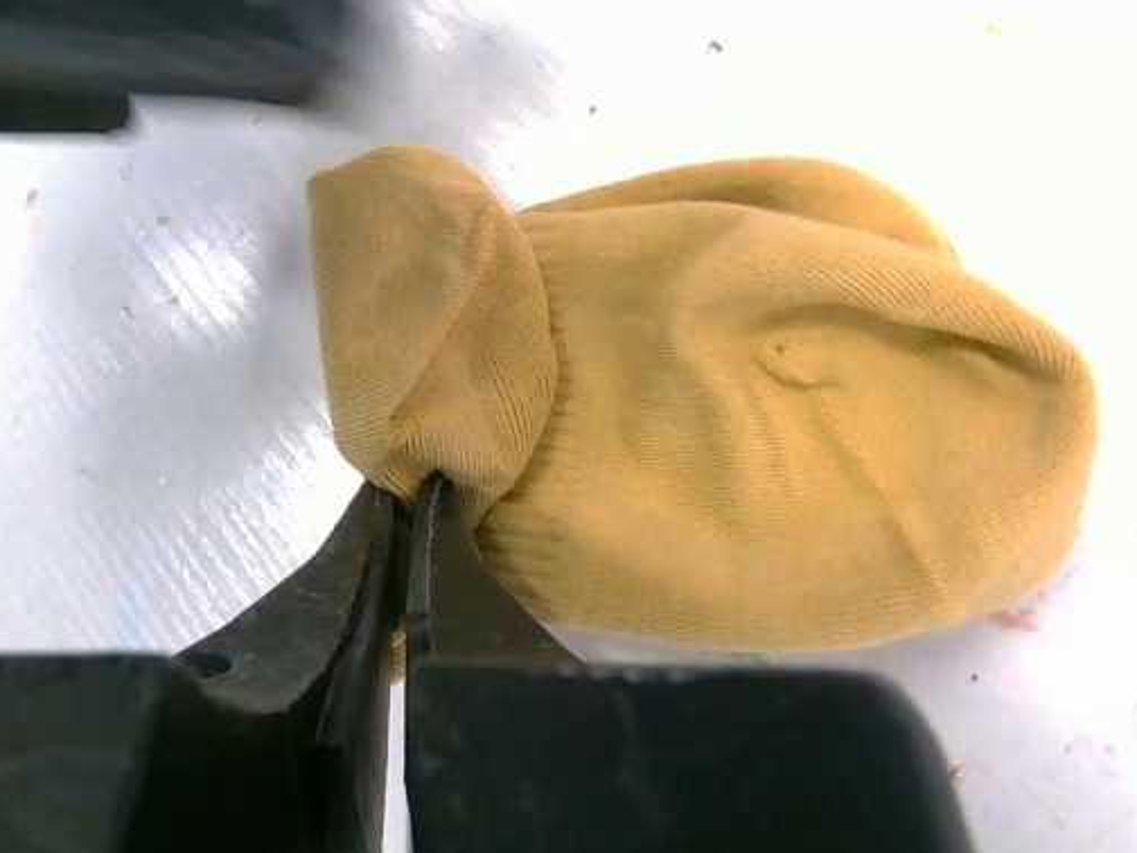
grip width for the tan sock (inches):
4.1
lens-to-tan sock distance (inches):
5.0
